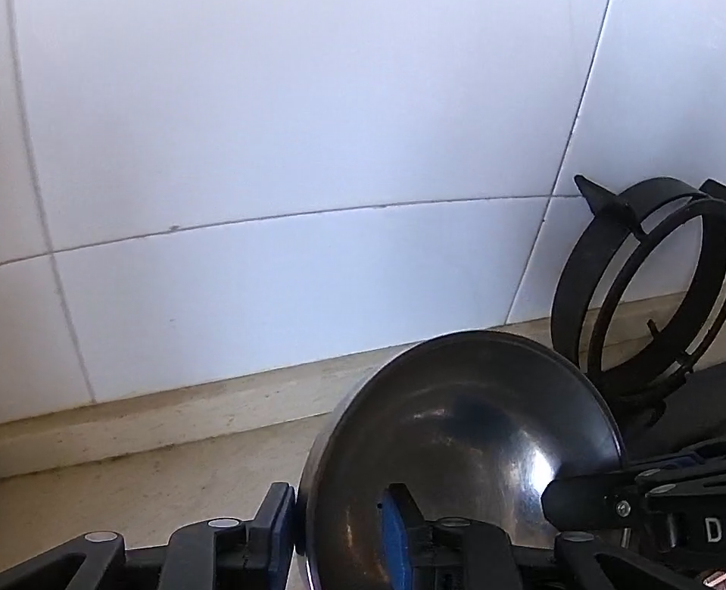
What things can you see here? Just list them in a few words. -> Metal bowl, black ring-shaped stand, gripper, tiled wall, counter
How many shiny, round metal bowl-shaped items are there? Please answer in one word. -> One
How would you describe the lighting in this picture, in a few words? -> Bright, with a glare on the metal
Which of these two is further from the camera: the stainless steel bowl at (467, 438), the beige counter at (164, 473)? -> The beige counter is the more distant one.
